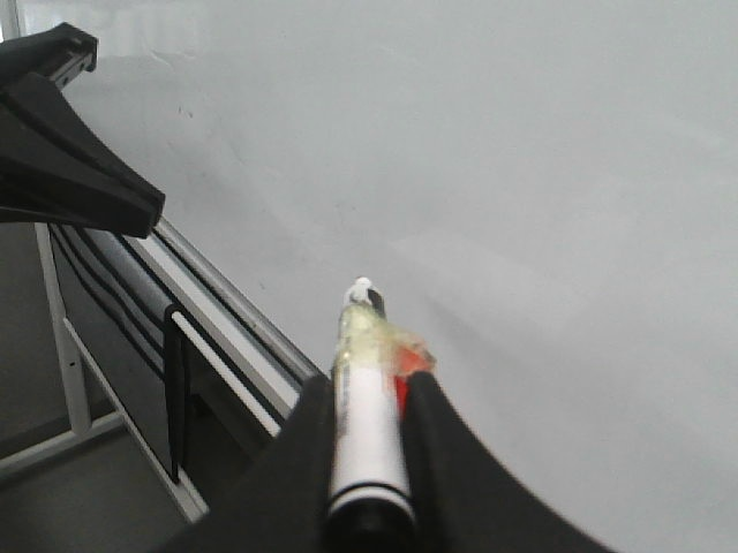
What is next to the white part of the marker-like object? A red patch is next to it.
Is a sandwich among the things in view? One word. No
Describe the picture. A white, marker-like object with a red patch is seen in front of a large pale surface, with a black pointed part at the left and a metal frame below.
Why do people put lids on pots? A lid keeps heat and steam in, so food cooks faster.
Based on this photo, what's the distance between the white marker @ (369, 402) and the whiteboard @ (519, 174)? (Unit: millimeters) 154
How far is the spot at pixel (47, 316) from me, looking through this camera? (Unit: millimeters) 1036
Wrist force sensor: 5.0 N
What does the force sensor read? The wrist force sensor reads 5.0 N.
